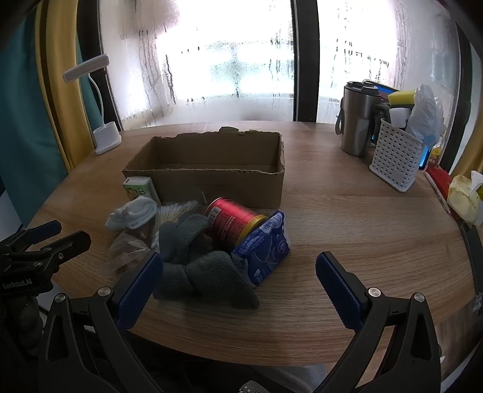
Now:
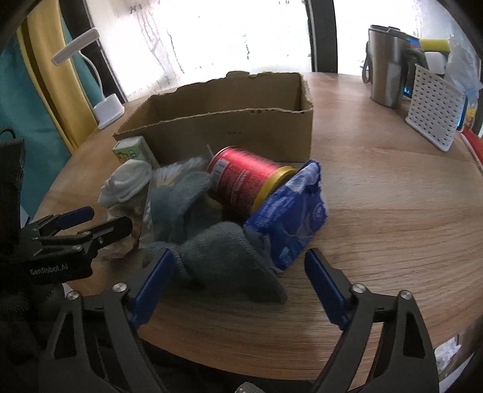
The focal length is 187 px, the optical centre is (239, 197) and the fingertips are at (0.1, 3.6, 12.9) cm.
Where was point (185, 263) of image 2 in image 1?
[189, 277]
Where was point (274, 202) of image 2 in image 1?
[251, 239]
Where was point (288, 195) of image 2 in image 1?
[260, 235]
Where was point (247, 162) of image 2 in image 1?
[234, 211]
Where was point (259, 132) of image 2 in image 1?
[243, 186]
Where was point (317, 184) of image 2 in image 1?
[281, 227]
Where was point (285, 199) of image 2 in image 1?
[258, 237]
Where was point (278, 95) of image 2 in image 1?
[260, 151]
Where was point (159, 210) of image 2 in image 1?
[167, 239]
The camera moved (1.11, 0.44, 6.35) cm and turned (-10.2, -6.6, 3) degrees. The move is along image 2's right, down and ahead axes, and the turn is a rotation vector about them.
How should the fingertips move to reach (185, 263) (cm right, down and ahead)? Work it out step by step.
In image 1: (189, 277)
Lens distortion: small
With the camera's turn undone = (189, 277) rotated by (10.2, 6.6, -3) degrees = (217, 240)
Parallax in x = 217 − 185 = 32 px
Pixels from centre = 217 − 239 = -22 px
Depth = (focal length × move right − pixels from centre × move ahead) / parallax = (187 × 1.11 − (-22) × 6.35) / 32 = (207.57 − (-139.7)) / 32 = 347.27 / 32 = 10.9 cm
Right of the camera ≈ -3.4 cm
Down from the camera ≈ 4.1 cm
Offset = (right, down, depth) − fingertips = (-3.4, 4.1, 10.9) − (0.1, 3.6, 12.9) = (-3.5, 0.5, -2.0) cm
Would closing now pinch that exact spot? maybe
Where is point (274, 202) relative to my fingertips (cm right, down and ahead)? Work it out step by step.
In image 1: (251, 239)
Lens distortion: small
With the camera's turn undone = (251, 239) rotated by (10.2, 6.6, -3) degrees = (274, 204)
Parallax in y = 204 − 202 = 2 px, too small to triangulate
Depth by eye ≈ 11.1 cm
Right of the camera = (x − centre x) × depth / focal length = (274 − 239) × 11.1 / 187 = 2.1 cm
Down from the camera = (y − centre y) × depth / focal length = (202 − 197) × 11.1 / 187 = 0.3 cm
Offset = (right, down, depth) − fingertips = (2.1, 0.3, 11.1) − (0.1, 3.6, 12.9) = (2.0, -3.3, -1.8) cm
Would closing now pinch that exact spot? no
